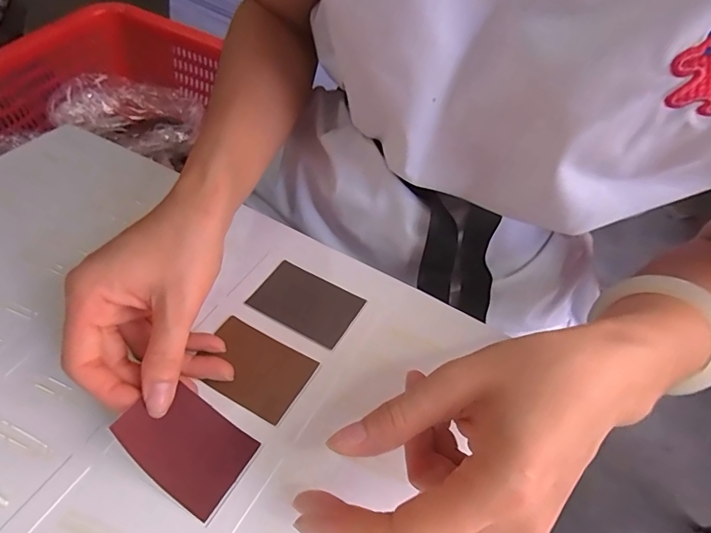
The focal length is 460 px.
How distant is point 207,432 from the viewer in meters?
0.233

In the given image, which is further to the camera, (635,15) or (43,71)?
(43,71)

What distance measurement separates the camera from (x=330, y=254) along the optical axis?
0.351 m

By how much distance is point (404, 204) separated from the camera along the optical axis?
0.339m

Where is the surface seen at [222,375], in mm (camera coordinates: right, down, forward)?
(-78, 64, 257)

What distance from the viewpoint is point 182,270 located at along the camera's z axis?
0.752 feet

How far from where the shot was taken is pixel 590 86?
0.217 metres

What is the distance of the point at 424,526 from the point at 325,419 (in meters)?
0.109

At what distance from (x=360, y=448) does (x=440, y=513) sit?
42mm

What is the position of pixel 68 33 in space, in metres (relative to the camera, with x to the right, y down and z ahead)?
(-0.419, -0.336, 0.670)

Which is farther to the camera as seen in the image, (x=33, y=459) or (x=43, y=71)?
(x=43, y=71)

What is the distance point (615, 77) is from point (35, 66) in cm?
72.8

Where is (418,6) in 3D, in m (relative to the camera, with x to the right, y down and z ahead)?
(0.027, -0.117, 0.229)

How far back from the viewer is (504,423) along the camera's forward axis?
17.0 cm

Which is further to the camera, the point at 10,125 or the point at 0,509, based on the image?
the point at 10,125

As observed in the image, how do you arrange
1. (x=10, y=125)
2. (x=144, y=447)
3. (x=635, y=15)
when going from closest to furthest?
(x=635, y=15) → (x=144, y=447) → (x=10, y=125)

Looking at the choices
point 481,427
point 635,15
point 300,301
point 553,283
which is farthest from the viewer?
point 553,283

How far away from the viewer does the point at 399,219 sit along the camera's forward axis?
0.341 meters

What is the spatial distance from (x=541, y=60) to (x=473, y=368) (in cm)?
14.1

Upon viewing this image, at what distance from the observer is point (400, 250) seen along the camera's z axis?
349mm

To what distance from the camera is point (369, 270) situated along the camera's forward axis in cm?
34.2

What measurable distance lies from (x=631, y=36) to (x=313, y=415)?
0.733 ft

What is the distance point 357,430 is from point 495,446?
0.187 ft
